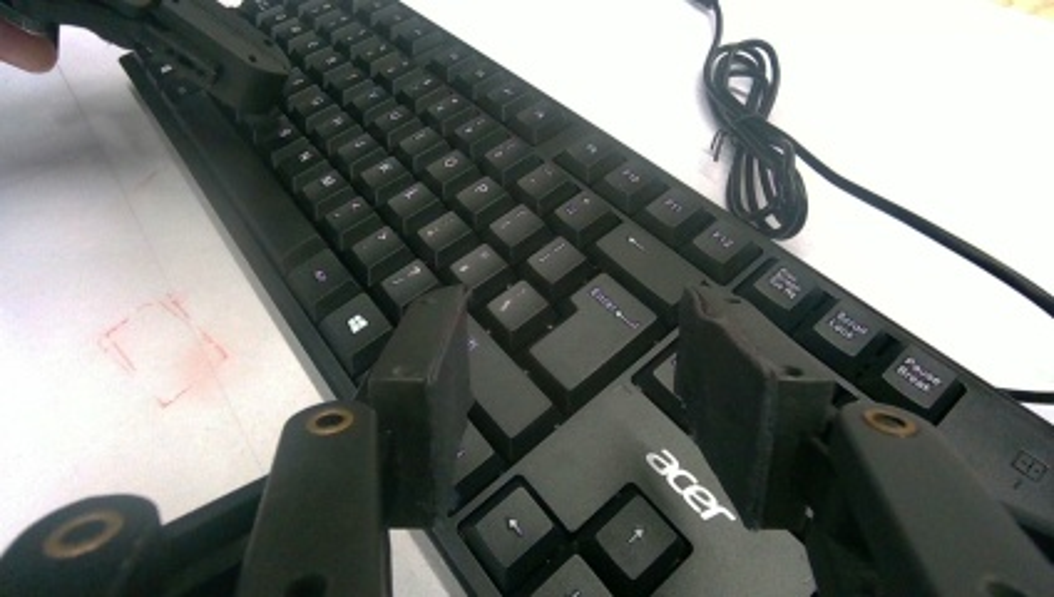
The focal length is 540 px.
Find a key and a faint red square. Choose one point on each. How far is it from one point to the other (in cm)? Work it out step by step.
Key: pixel (610, 329), depth ~ 14.7 cm
Faint red square: pixel (160, 347), depth ~ 18.0 cm
Difference in the image plane ~ 14.5 cm
Depth difference = 18.0 - 14.7 = 3.3 cm
Total distance = sqrt(difference in the image plane**2 + depth difference**2) = sqrt(14.5**2 + 3.3**2) = 14.9 cm
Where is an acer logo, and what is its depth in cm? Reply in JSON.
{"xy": [664, 463], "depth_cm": 12.9}
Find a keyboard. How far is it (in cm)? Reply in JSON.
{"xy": [423, 177], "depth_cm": 19.2}
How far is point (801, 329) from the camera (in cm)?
14.5
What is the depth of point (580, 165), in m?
0.18
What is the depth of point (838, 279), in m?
0.18
